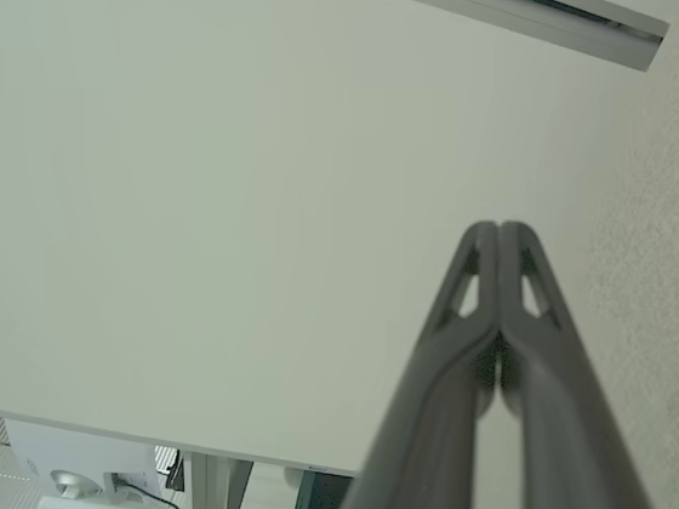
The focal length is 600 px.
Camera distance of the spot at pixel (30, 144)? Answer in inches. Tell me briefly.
Approximately 35.5 inches.

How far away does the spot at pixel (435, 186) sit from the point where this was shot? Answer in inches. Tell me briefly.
Roughly 31.6 inches.

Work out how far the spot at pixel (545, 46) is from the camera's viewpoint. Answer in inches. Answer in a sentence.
I'd say 25.2 inches.

